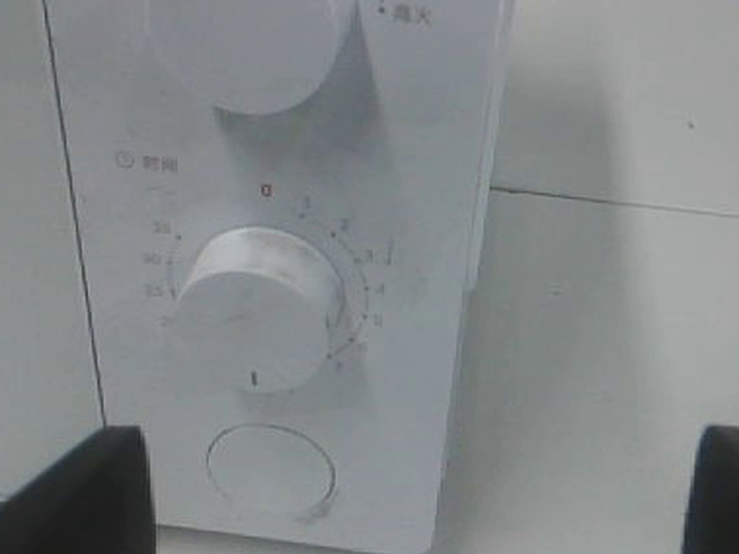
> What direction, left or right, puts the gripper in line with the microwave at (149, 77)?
Left
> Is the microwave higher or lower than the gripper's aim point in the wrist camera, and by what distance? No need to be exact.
0.03 metres up
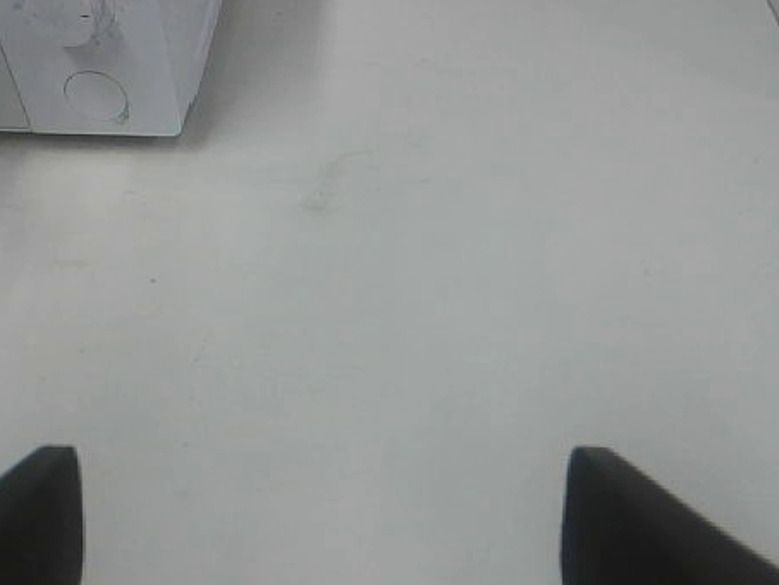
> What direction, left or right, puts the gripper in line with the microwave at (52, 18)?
Left
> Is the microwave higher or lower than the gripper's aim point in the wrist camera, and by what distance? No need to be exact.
0.04 metres up
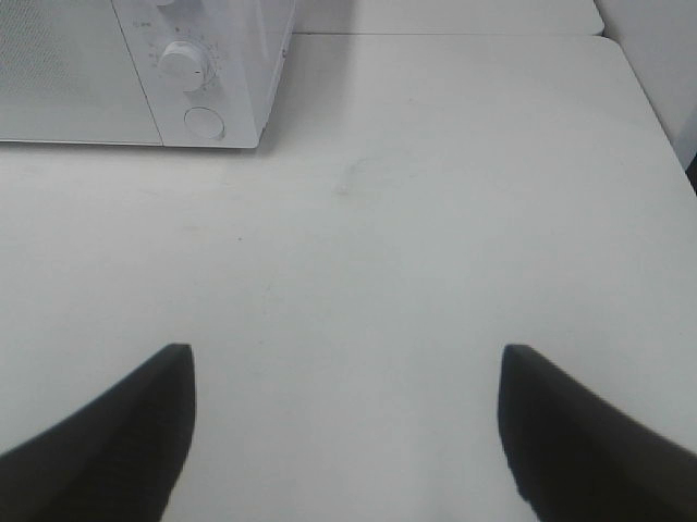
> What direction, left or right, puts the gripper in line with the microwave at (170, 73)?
Left
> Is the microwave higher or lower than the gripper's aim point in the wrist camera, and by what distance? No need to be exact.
0.04 metres up
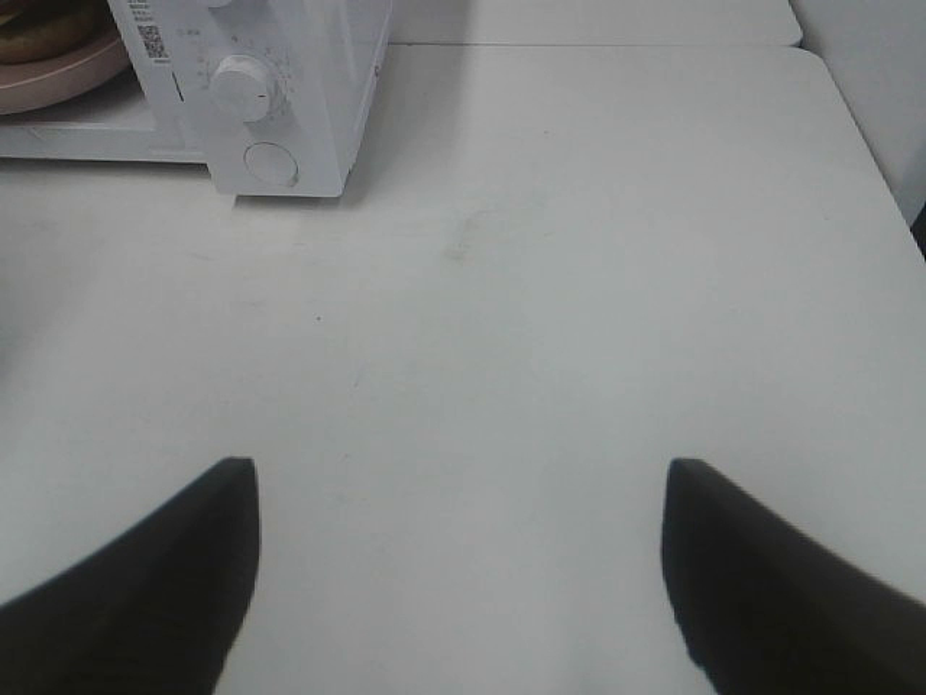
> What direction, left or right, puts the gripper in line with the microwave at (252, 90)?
Left
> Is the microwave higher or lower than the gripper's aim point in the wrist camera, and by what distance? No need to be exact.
0.05 metres up
